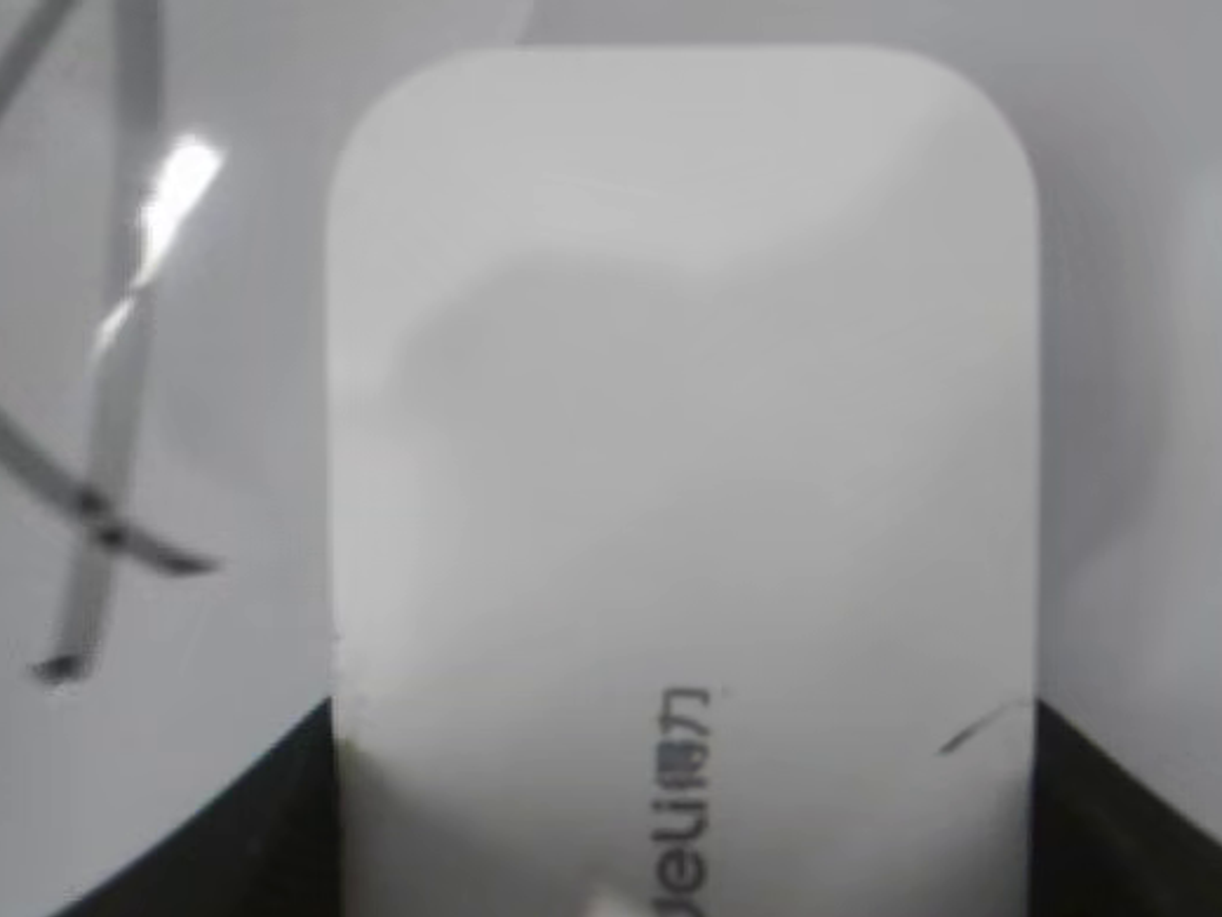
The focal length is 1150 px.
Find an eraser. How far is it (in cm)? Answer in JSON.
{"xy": [685, 471], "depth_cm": 10.2}
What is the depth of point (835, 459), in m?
0.101
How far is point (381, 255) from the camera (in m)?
0.101
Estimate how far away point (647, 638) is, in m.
0.103
